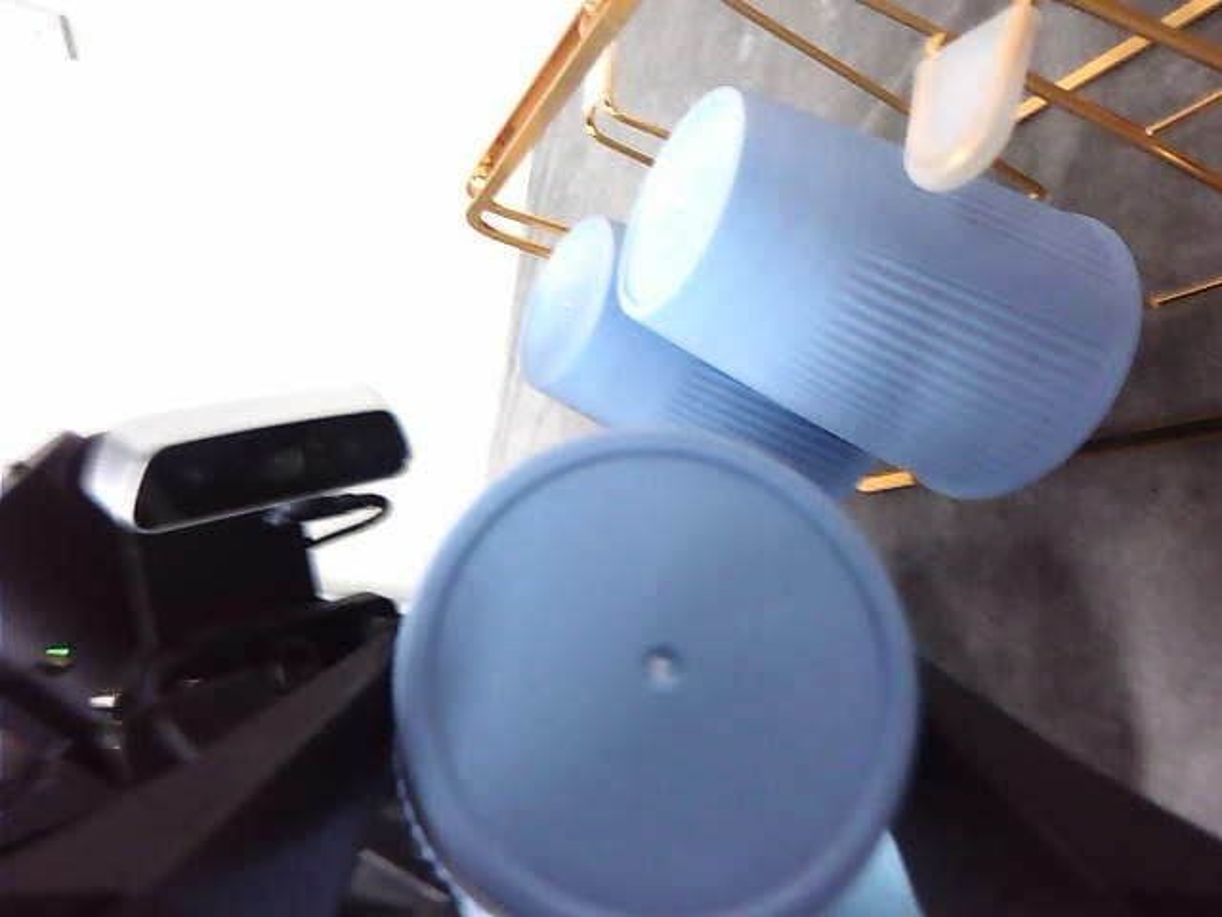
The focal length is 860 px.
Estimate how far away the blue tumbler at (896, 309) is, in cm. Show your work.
Actual size ≈ 12.1 cm
Opposite edges: (633, 211), (1116, 392)
Size in the image = √((1116 - 633)² + (392 - 211)²) = 516 px
Depth = focal length · actual size / size in the image = 860 · 12.1 / 516 = 20.2 cm
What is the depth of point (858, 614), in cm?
9.4
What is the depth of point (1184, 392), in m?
0.226
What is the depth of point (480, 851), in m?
0.089
